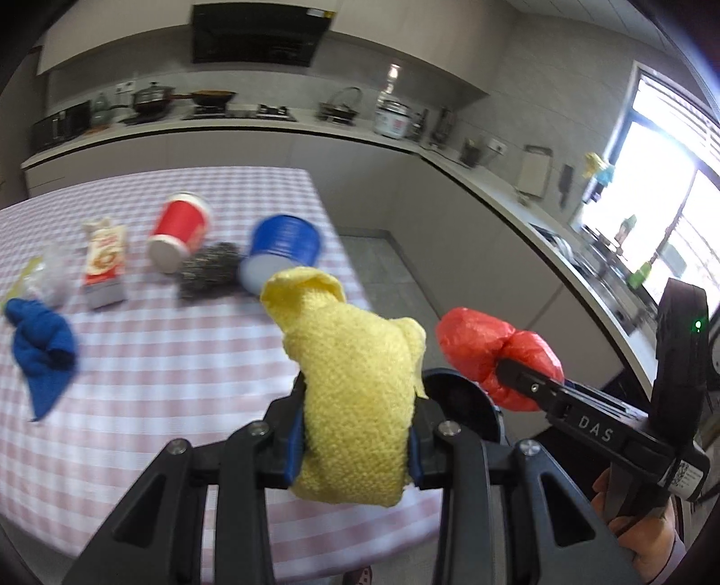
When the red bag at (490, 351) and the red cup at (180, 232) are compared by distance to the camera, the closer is the red bag.
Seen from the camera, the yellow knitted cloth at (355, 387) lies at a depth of 9 cm.
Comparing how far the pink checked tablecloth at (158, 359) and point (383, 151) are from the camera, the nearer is the pink checked tablecloth at (158, 359).
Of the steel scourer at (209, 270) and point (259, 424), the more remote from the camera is the steel scourer at (209, 270).
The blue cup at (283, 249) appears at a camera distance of 23 cm.
